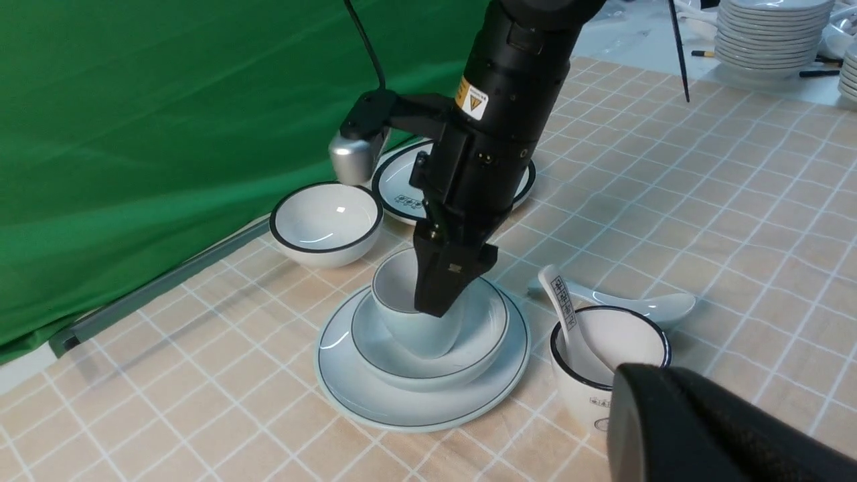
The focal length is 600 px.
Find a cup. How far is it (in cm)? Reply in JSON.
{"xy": [626, 340], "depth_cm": 43.5}
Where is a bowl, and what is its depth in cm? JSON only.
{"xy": [325, 218], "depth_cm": 64.2}
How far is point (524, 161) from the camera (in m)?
0.369
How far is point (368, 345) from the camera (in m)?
0.494
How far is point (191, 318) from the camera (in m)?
0.586
